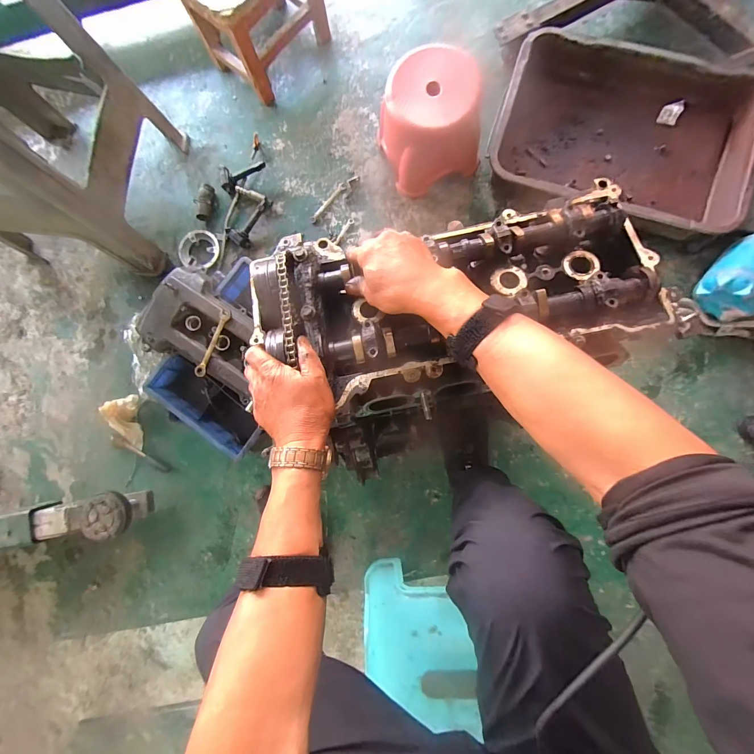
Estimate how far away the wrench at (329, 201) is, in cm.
96.4
